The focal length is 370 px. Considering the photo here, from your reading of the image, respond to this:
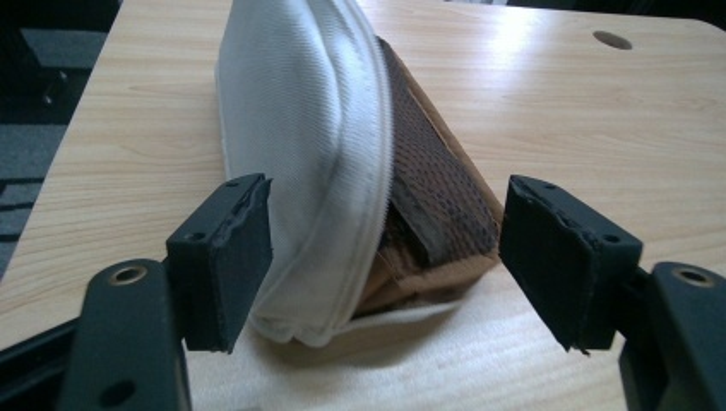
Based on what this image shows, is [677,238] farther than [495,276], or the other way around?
[677,238]

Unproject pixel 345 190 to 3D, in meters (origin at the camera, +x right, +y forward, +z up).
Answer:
(-0.005, 0.111, 0.004)

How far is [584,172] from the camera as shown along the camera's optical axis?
0.901ft

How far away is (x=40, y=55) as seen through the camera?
1356mm

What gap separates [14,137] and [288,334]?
4.604 ft

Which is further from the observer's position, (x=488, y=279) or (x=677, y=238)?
(x=677, y=238)

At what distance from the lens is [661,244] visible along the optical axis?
0.776ft

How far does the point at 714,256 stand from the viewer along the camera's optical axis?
9.33 inches

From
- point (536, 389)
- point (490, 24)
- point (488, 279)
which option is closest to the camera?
point (536, 389)

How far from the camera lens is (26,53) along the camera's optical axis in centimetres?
118.9

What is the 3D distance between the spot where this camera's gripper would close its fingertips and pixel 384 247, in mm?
46

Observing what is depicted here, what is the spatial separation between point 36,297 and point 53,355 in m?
0.125

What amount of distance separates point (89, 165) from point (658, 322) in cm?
25.1

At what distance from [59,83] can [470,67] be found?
1518mm

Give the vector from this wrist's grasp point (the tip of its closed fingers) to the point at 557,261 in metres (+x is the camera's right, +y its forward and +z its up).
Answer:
(0.039, -0.025, -0.017)

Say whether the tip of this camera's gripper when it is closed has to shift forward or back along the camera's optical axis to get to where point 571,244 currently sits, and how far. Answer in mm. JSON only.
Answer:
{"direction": "back", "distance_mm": 30}

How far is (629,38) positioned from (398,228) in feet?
1.692

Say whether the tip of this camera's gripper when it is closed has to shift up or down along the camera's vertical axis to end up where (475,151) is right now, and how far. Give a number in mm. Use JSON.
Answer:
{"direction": "up", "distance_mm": 35}

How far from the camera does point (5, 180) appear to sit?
0.989 metres

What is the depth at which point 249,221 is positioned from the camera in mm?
88

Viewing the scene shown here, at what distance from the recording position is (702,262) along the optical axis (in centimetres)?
23.1

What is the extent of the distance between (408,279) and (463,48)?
1.041 feet

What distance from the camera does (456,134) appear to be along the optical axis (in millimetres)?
279

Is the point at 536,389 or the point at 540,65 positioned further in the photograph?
the point at 540,65

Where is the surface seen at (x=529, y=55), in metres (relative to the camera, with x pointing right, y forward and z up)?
(0.178, 0.395, 0.161)

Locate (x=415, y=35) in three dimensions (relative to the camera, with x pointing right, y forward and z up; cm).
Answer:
(5.4, 38.4, 17.7)

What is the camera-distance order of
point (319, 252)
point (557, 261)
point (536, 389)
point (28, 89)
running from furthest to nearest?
point (28, 89) > point (536, 389) > point (319, 252) > point (557, 261)
